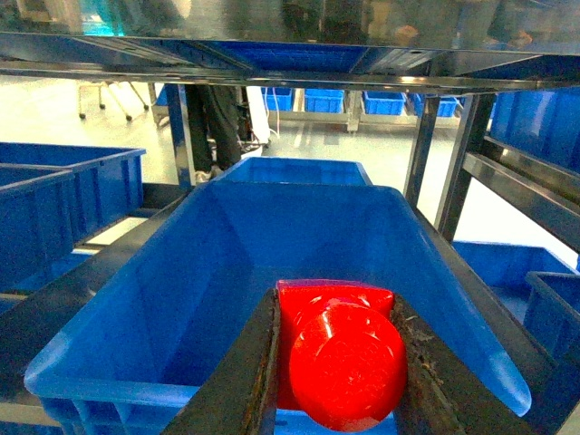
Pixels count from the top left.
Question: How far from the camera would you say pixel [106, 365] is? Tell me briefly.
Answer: About 29.4 centimetres.

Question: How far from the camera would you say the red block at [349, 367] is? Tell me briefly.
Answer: About 7.3 centimetres.

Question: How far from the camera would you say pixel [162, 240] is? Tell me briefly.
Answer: About 41.8 centimetres.

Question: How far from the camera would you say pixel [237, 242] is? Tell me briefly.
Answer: About 65.9 centimetres.

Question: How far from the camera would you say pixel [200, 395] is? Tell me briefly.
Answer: About 6.5 centimetres.

